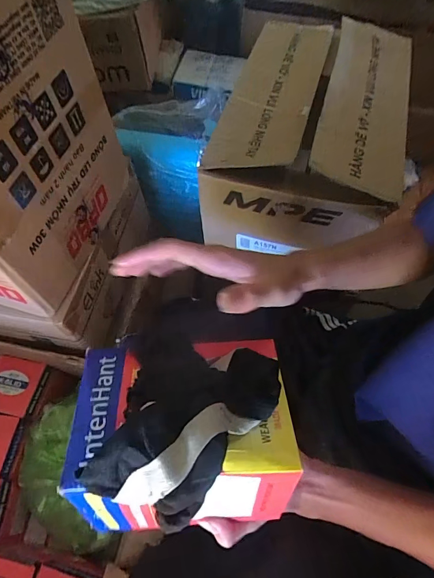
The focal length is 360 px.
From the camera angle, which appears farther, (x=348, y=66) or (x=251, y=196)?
(x=348, y=66)

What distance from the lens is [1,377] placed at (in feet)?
2.652

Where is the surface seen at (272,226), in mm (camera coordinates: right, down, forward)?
(93, -106, 605)

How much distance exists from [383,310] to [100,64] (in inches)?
49.00

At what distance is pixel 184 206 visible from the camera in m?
0.999

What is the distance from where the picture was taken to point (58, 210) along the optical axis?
1.727ft

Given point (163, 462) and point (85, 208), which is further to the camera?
point (85, 208)

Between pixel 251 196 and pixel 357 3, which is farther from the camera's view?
pixel 357 3

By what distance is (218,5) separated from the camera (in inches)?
67.31

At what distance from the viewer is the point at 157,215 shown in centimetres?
102.7

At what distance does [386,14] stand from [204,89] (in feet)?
2.374

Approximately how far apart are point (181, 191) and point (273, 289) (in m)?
0.747

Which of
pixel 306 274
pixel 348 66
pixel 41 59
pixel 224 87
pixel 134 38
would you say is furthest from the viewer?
pixel 224 87

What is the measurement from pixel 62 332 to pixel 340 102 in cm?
59.3

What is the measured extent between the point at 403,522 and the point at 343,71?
26.23 inches

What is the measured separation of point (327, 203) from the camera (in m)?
0.531

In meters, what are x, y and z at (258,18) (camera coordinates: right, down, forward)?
(0.155, -1.015, 1.339)

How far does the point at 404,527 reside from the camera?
0.355 m

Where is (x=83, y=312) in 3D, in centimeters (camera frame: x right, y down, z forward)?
(-23.8, 4.3, 63.7)

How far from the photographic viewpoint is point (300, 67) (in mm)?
706

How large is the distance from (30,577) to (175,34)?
190.5 centimetres

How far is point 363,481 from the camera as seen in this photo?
1.225 feet

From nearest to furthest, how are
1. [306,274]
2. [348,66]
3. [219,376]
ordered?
[219,376] → [306,274] → [348,66]
